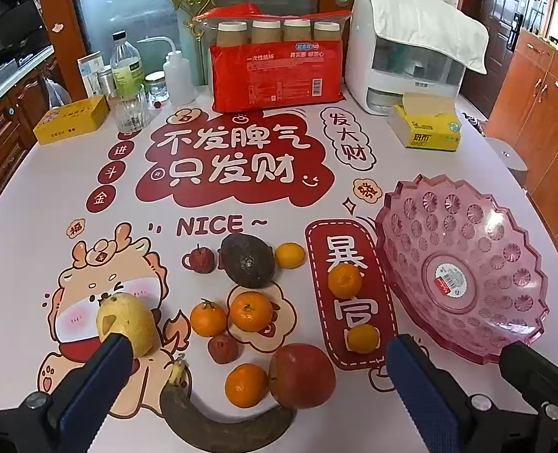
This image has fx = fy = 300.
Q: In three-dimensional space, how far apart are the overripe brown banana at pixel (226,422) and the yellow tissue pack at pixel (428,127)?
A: around 59 cm
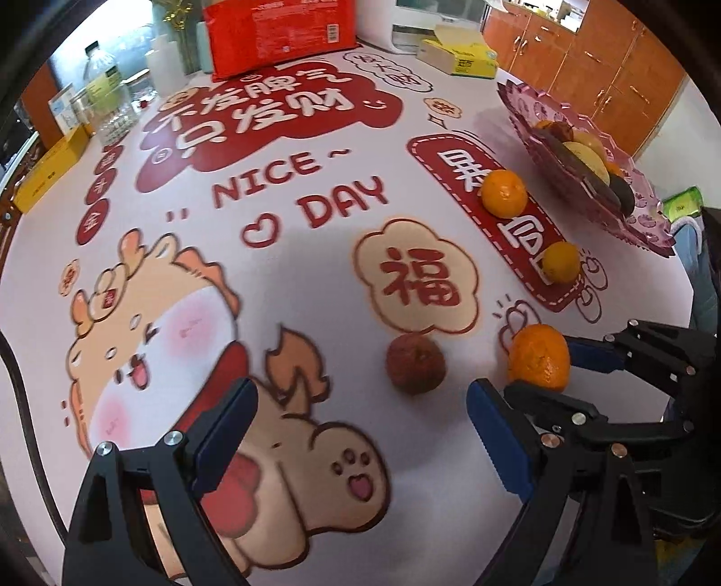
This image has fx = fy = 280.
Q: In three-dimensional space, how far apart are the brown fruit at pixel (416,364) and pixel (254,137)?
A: around 26 cm
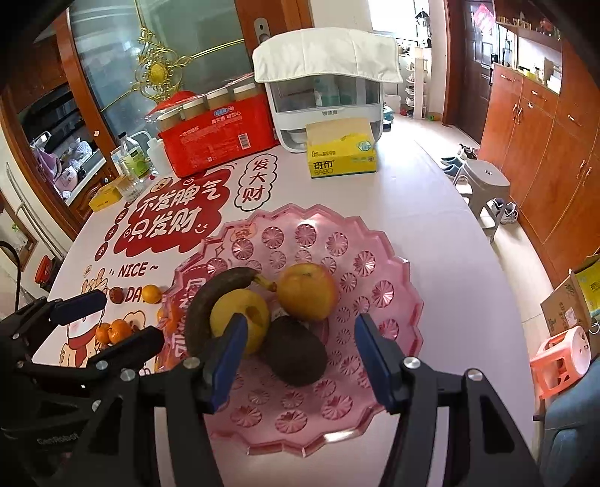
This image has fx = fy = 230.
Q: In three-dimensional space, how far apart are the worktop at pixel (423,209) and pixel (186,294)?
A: around 38 cm
